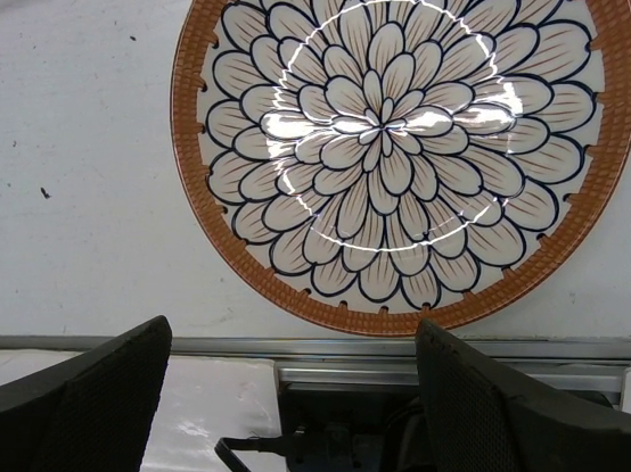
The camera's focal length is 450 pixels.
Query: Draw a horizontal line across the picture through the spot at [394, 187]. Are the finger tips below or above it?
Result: Below
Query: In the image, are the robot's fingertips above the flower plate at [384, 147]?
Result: No
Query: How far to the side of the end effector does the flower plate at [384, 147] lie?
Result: Right: 4.4 cm
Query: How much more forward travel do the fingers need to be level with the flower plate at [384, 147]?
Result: 11.8 cm
